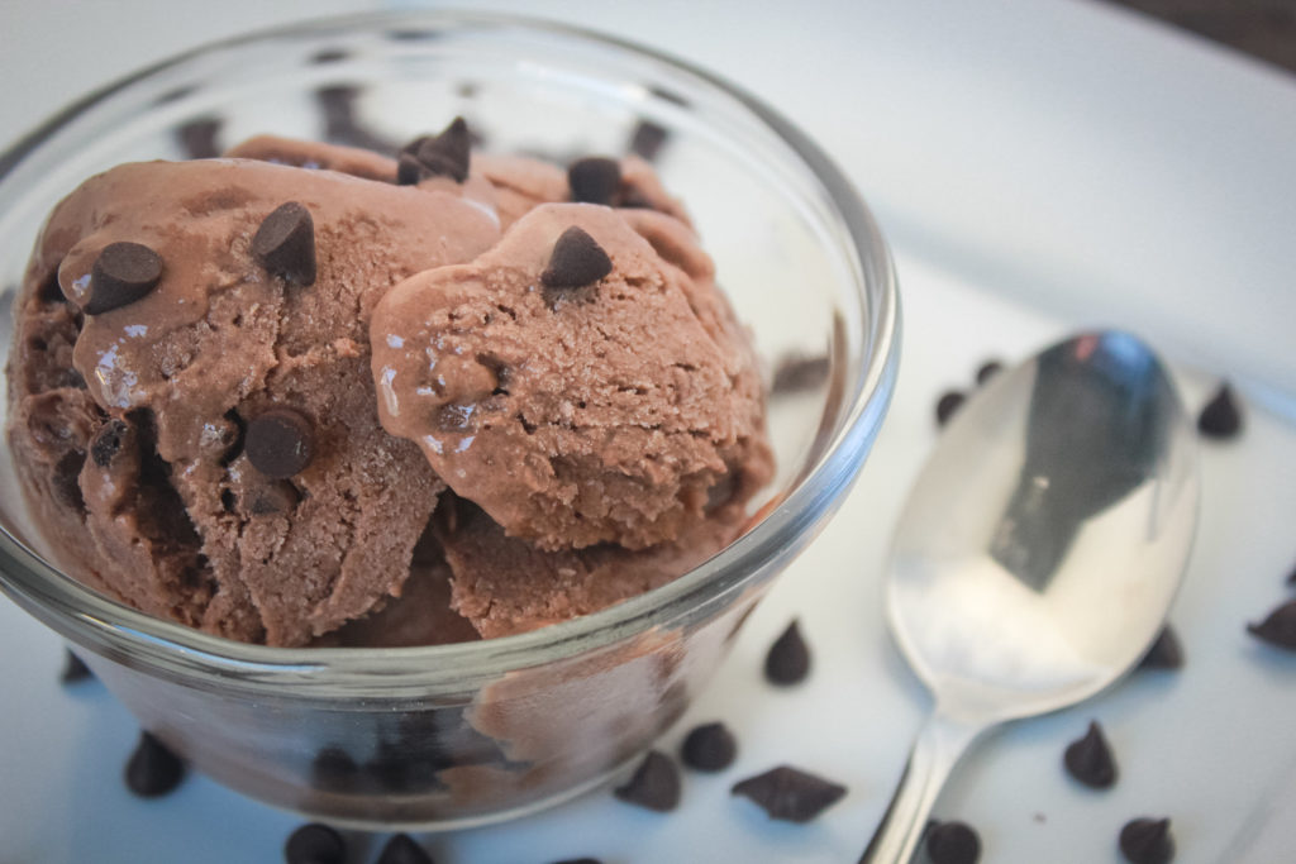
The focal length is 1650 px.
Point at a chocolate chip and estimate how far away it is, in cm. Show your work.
Position in the image: (790, 793)
Opposite edges: (733, 789), (841, 798)
Apparent span = √((841 − 733)² + (798 − 789)²) = 108 px
True span ≈ 1.4 cm
Depth = focal length × true span / apparent span = 1650 × 1.4 / 108 = 21.4 cm
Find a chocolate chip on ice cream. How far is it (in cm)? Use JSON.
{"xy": [286, 244], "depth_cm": 18.1}
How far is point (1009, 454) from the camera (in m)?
0.246
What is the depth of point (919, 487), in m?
0.246
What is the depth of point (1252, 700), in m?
0.226
